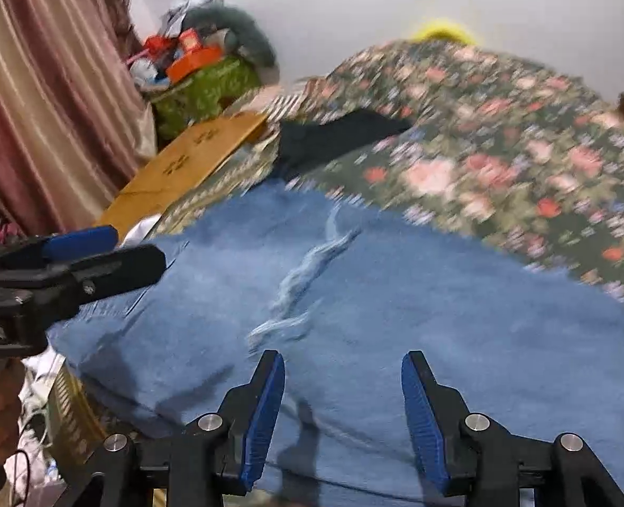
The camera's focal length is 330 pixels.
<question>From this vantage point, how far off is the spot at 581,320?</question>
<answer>6 inches.</answer>
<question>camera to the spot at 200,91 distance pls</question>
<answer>54 inches.</answer>
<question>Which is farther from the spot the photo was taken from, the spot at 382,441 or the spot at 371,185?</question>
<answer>The spot at 371,185.</answer>
